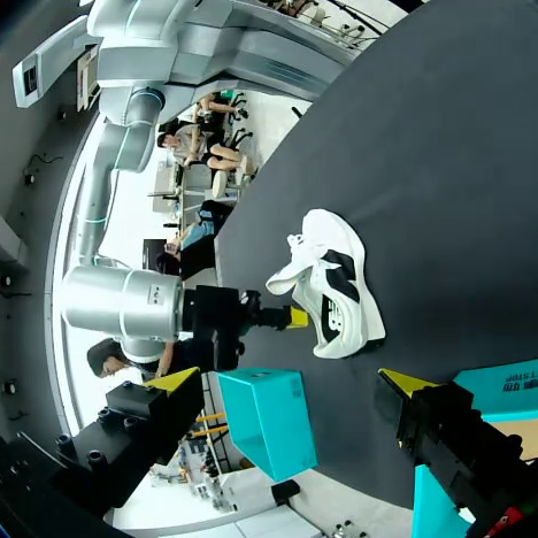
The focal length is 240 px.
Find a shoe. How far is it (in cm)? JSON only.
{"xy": [323, 273], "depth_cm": 39.3}
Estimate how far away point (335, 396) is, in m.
0.499
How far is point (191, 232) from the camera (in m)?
2.136
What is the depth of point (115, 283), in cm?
26.5
